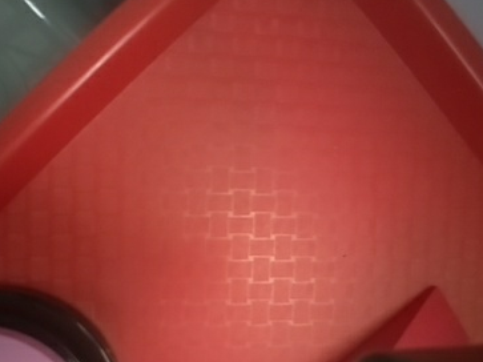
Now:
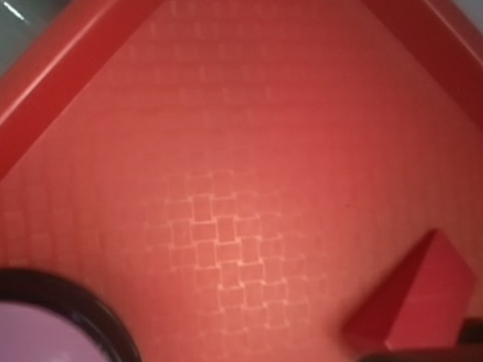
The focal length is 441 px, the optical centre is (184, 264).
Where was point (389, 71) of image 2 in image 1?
[424, 139]
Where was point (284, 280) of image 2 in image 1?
[275, 333]
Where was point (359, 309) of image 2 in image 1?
out of view
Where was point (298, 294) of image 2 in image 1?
[287, 349]
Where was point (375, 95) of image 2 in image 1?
[405, 163]
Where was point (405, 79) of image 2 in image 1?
[439, 149]
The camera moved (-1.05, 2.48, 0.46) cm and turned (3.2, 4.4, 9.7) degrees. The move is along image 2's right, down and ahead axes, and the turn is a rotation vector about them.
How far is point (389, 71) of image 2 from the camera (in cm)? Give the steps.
Match in image 1: (424, 139)
Lens distortion: too large to triangulate
Estimated depth: about 17.1 cm
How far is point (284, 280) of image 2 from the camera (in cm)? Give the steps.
Match in image 1: (275, 333)
Lens distortion: small
Corrected for the turn = (275, 333) rotated by (-3.2, -4.4, -9.7) degrees = (253, 344)
Shift in y = 344 - 280 = 64 px
Pixels from centre = 344 - 264 = 80 px
Depth = (focal length * move down - pixels from centre * move ahead) / shift = (441 * 2.48 - 80 * 0.46) / 64 = (1093.68 - 36.8) / 64 = 1056.88 / 64 = 16.5 cm
